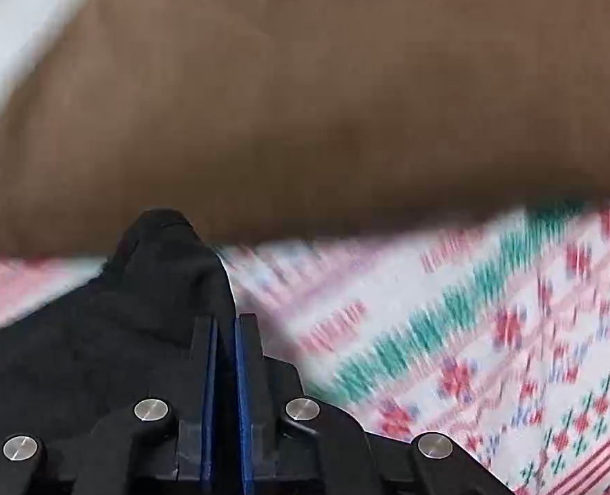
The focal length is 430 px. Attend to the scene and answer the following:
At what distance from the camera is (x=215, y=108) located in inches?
7.63

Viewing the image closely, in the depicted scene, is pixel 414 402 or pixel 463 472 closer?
pixel 463 472

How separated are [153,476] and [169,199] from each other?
15.7 cm

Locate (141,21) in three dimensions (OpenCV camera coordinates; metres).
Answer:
(-0.121, -0.174, 0.273)

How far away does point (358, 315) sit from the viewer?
172mm

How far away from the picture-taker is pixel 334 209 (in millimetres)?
185

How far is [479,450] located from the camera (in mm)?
134

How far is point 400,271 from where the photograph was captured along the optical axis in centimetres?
17.6

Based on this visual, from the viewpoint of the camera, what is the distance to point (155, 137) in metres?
0.200

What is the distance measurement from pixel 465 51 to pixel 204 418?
0.603 ft

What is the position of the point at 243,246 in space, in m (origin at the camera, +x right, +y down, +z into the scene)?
(-0.029, 0.000, 0.201)

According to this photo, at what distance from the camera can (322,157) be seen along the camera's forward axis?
0.178 meters

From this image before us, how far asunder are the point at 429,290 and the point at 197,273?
92 mm

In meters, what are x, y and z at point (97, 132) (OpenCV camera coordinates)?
(-0.119, -0.067, 0.217)

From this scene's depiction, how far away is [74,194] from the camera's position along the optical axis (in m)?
0.213

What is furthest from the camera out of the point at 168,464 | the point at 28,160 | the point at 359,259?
the point at 28,160

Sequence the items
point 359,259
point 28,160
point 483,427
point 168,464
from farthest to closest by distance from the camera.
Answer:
point 28,160, point 359,259, point 483,427, point 168,464

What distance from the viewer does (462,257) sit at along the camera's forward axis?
17.1 centimetres

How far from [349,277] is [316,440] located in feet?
0.366

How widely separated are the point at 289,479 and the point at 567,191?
16.7 centimetres

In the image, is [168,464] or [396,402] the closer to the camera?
[168,464]

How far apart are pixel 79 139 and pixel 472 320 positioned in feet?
0.757

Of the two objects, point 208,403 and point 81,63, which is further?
point 81,63
